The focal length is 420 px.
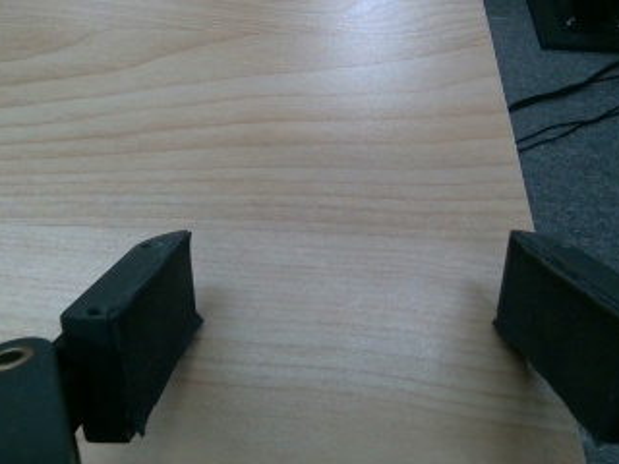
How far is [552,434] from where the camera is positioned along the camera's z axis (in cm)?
9.7

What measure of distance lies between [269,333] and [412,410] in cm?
4.0

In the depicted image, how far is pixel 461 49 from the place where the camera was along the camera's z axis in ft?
0.521

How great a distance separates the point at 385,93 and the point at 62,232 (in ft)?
0.369

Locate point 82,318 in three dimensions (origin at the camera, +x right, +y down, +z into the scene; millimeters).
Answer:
(-34, 13, 62)

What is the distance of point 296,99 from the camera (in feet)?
0.477

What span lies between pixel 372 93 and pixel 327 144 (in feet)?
0.091

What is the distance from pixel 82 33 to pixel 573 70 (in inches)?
49.43

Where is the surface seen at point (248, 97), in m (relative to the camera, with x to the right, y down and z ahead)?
(-0.021, -0.047, 0.146)

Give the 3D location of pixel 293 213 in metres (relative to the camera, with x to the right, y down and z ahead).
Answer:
(-0.005, -0.005, 0.124)

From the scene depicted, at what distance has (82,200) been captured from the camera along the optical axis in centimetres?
12.5

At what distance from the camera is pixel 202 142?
0.447 feet

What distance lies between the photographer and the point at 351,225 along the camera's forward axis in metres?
0.123

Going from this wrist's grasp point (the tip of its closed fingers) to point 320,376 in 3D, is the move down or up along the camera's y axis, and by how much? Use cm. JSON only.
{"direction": "down", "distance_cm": 2.7}

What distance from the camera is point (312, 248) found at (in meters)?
0.119

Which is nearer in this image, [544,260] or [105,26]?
[544,260]

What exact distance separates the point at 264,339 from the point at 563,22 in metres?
1.437

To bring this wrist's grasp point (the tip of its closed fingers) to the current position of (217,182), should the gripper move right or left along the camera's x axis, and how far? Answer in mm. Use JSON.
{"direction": "left", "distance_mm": 38}

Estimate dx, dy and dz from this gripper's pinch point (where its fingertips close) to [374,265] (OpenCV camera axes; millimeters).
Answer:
(8, 1, 5)

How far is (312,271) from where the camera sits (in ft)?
0.380

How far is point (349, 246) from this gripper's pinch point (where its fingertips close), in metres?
0.009

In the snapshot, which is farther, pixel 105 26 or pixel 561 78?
pixel 561 78

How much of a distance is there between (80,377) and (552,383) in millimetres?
81

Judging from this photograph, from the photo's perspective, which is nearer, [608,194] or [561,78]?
[608,194]

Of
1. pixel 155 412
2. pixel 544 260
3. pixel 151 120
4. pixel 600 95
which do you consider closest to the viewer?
pixel 544 260

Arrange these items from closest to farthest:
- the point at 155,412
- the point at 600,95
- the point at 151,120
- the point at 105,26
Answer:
the point at 155,412, the point at 151,120, the point at 105,26, the point at 600,95

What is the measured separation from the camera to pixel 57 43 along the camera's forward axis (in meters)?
0.158
